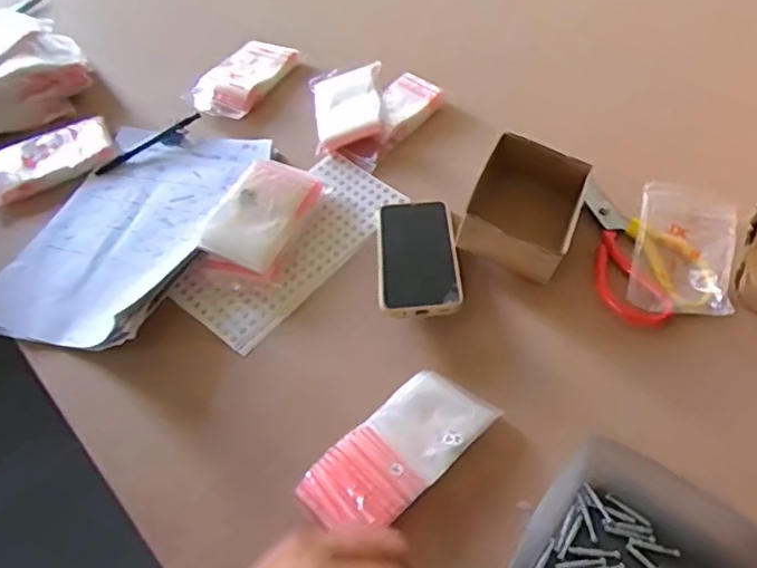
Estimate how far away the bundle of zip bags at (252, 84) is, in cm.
86.1
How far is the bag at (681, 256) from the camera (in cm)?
64.1
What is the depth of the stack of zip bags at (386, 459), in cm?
52.5
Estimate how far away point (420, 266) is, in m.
0.641
